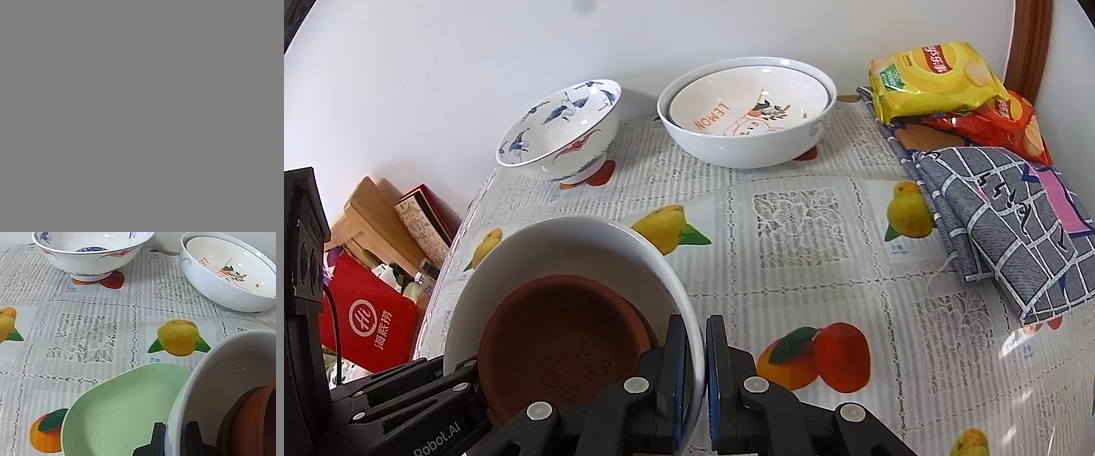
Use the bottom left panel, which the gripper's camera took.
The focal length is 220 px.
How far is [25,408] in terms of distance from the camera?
7.81 inches

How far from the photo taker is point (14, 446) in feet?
0.572

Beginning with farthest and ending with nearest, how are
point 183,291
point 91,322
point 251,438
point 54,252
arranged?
point 183,291, point 91,322, point 54,252, point 251,438

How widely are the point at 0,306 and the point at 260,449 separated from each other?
0.345 m

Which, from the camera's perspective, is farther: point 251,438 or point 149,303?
point 149,303

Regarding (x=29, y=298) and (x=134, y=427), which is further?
(x=29, y=298)

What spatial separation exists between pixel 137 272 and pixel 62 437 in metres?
0.279

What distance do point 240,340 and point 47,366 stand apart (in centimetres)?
20.3

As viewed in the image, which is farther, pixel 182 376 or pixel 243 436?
pixel 182 376

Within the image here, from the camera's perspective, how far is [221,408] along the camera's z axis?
117mm

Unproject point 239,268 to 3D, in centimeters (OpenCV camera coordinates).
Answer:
(19.4, -15.8, 37.6)

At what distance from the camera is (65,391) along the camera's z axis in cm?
21.6

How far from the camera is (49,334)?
25.5 cm

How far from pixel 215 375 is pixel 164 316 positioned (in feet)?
0.615

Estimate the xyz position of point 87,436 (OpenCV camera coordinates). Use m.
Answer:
(-0.048, 0.080, 0.176)

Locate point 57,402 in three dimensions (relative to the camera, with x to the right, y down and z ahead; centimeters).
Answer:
(-8.5, 5.7, 20.8)

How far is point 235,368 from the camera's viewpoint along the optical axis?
12.1 cm

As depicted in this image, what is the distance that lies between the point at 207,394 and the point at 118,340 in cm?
16.0

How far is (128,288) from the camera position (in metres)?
0.321

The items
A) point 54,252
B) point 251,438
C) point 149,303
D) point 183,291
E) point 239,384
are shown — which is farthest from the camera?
point 183,291

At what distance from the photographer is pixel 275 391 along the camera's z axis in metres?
0.099

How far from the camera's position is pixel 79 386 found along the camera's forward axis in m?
0.221

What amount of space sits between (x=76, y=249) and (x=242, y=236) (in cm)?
32.8
